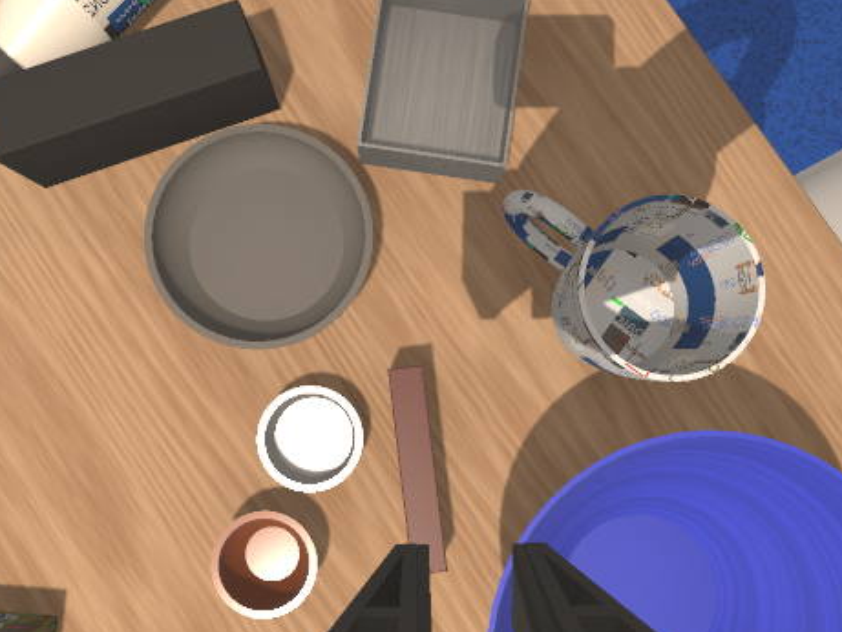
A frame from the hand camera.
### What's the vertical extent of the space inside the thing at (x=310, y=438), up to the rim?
1.3 centimetres

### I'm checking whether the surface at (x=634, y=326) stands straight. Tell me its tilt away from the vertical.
90°

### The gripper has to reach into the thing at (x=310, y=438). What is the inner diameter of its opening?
4.4 centimetres

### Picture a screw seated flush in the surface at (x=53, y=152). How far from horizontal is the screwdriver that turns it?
0°

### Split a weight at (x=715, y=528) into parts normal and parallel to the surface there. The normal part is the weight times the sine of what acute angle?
35°

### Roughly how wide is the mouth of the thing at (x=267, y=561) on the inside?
4.4 centimetres

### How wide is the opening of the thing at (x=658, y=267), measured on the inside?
7.2 centimetres

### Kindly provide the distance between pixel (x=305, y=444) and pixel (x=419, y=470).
6.4 centimetres

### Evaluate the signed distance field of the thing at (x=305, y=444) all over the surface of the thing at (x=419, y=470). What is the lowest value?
1.6 centimetres

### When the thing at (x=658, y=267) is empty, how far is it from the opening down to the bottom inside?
7.0 centimetres

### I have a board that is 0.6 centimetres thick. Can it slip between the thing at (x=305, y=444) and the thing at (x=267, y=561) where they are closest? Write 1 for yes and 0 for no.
1

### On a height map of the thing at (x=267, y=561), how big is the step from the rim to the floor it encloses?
2.0 centimetres

